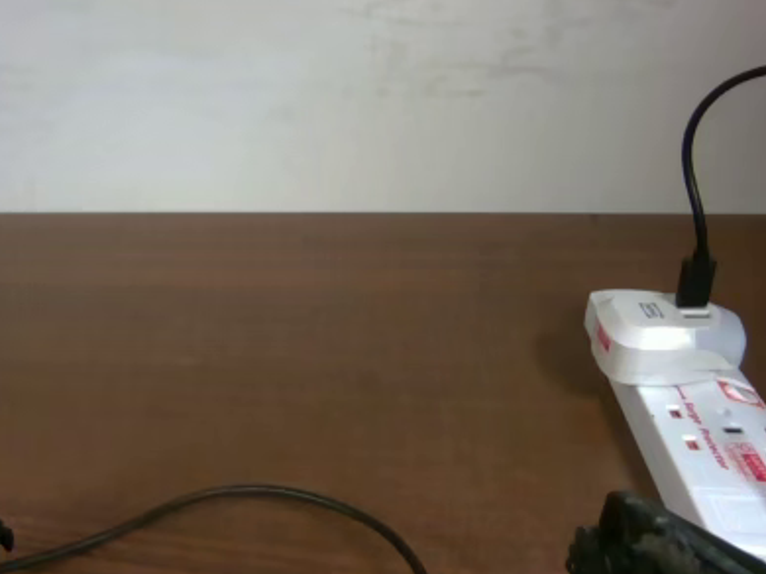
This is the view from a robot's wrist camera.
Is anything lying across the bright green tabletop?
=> The tabletop is brown, not green, and a dark cable lies across it.
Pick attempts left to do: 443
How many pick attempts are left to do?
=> There are 443 pick attempts left to do.
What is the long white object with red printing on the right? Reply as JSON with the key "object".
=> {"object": "surge protector"}
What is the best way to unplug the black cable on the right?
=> Grip the plug, don't pull the cord
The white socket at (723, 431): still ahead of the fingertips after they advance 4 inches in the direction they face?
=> yes
